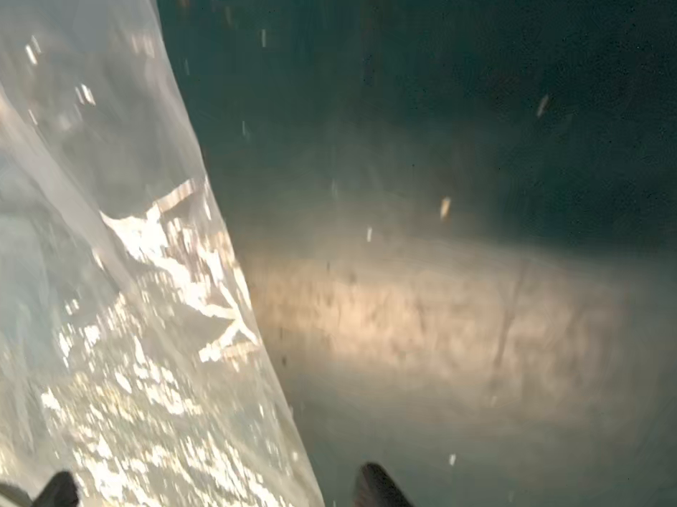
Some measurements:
> How much farther than the point at [645, 362] is the point at [281, 430] from the camera (centimetres)? Number only.
4.3
> Estimate the distance that separates the point at [611, 214] and the point at [221, 60]. (in centimetres) Number only.
11.9
> How far away does the point at [221, 60] sit from the point where this was shot (centimetres)? Number only.
16.2
> Give me the depth of the point at [611, 214]. (in centimetres) Number only.
14.8
